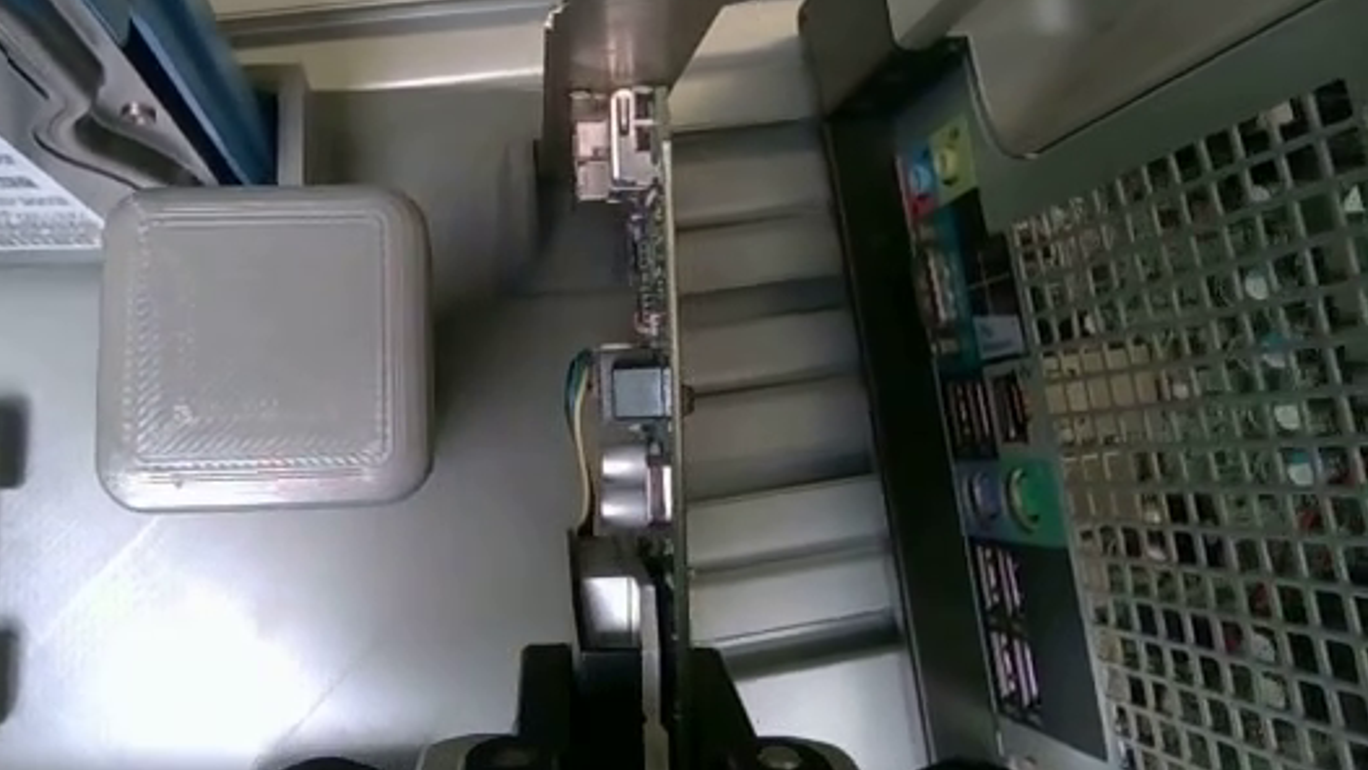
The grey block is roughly 0.029 m across.
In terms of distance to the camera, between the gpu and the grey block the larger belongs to the gpu.
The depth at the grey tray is 0.217 m.
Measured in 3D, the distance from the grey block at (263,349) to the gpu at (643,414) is 0.059 m.
